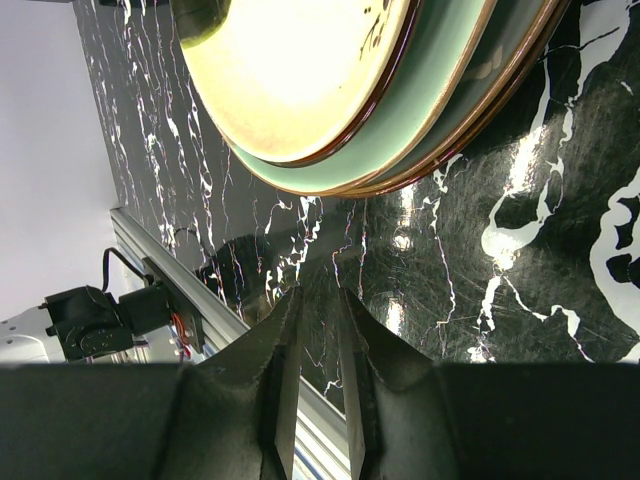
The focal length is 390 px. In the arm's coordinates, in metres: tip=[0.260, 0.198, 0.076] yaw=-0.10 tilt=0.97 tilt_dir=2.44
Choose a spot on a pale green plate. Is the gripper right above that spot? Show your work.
Pale green plate: pixel (450, 27)
Going straight down, the gripper lands at: (427, 250)
Gap right in the picture ~ 0.035 m
Gap up in the picture ~ 0.088 m
Picture right, in the arm's axes = (cos(yaw), sin(yaw)) = (cos(-0.10), sin(-0.10)) = (0.995, -0.100)
Picture up, in the arm's axes = (-sin(yaw), cos(yaw)) = (0.100, 0.995)
Move = gap right * picture right + gap up * picture up = 0.035 * (0.995, -0.100) + 0.088 * (0.100, 0.995) = (0.044, 0.084) m
Target = tip + move = (0.260, 0.198) + (0.044, 0.084) = (0.304, 0.282) m
Distance to move = sqrt(0.044**2 + 0.084**2) = 0.095 m
Lined up (within 0.02 m)? 0.095 >= 0.02, so no
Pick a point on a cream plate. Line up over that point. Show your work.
Cream plate: pixel (285, 70)
Going straight down, the gripper lands at: (427, 250)
Gap right in the picture ~ -0.043 m
Gap up in the picture ~ 0.081 m
Picture right, in the arm's axes = (cos(yaw), sin(yaw)) = (cos(-0.10), sin(-0.10)) = (0.995, -0.100)
Picture up, in the arm's axes = (-sin(yaw), cos(yaw)) = (0.100, 0.995)
Move = gap right * picture right + gap up * picture up = -0.043 * (0.995, -0.100) + 0.081 * (0.100, 0.995) = (-0.035, 0.085) m
Target = tip + move = (0.260, 0.198) + (-0.035, 0.085) = (0.225, 0.283) m
Distance to move = sqrt((-0.035)**2 + 0.085**2) = 0.092 m
Lined up already (within 0.02 m)? 0.092 >= 0.02, so no
